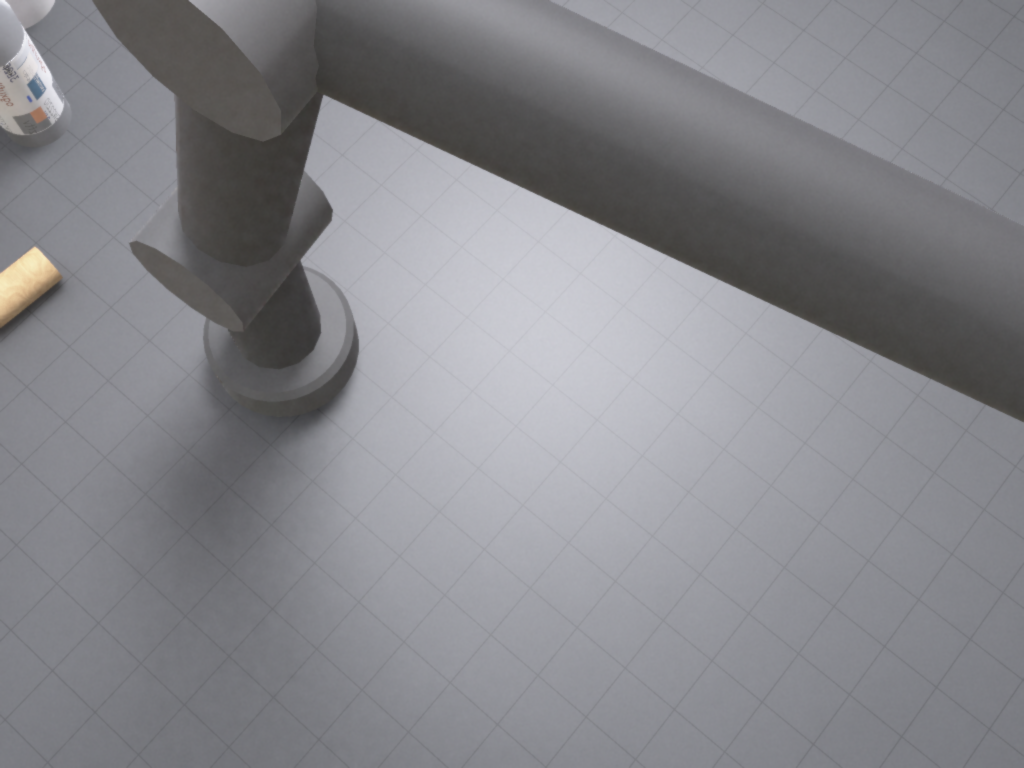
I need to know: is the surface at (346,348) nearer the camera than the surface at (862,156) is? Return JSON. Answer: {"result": false}
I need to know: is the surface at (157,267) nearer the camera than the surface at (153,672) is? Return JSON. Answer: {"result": true}
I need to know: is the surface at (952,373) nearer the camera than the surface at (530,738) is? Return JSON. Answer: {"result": true}
